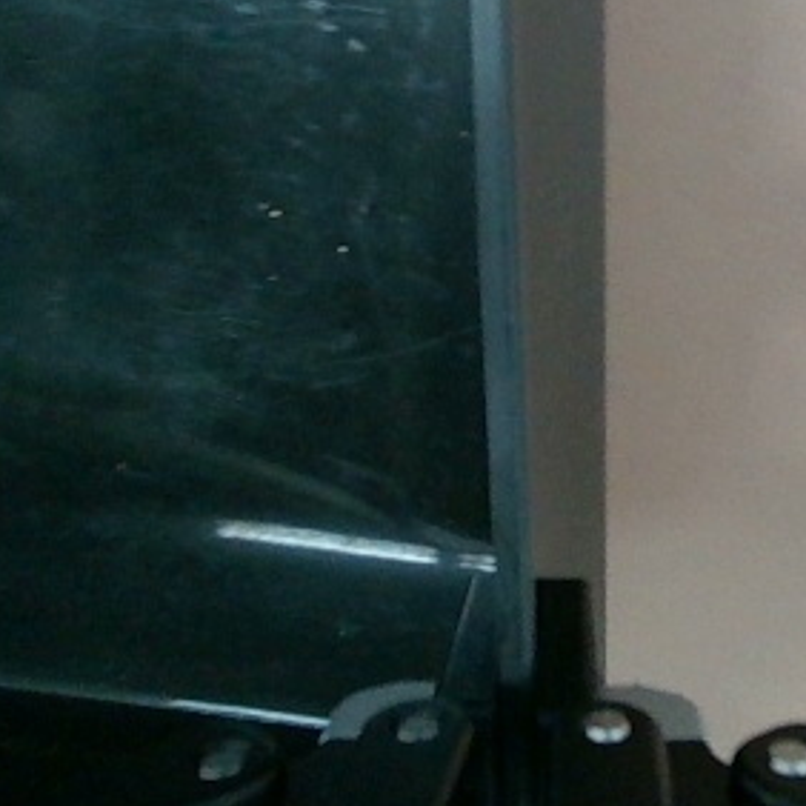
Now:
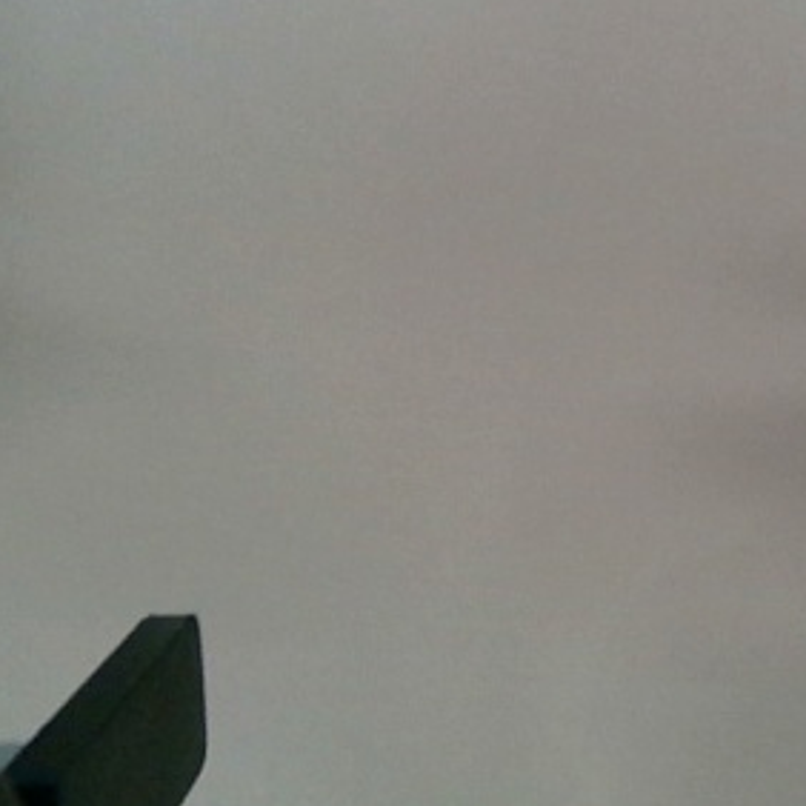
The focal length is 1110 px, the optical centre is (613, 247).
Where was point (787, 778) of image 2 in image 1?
out of view
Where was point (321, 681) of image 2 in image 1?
out of view
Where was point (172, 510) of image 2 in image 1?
out of view
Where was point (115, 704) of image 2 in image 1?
on the gripper
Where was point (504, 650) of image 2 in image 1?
out of view
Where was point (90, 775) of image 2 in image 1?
on the gripper
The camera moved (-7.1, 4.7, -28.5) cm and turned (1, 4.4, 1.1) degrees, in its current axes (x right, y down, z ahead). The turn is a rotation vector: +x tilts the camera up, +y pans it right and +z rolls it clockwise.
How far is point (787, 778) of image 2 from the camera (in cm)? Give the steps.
Same point in image 1: out of view, so can't triangulate
Depth ≈ 61.3 cm
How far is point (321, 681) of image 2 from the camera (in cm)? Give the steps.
Same point in image 1: out of view, so can't triangulate
Depth ≈ 59.9 cm
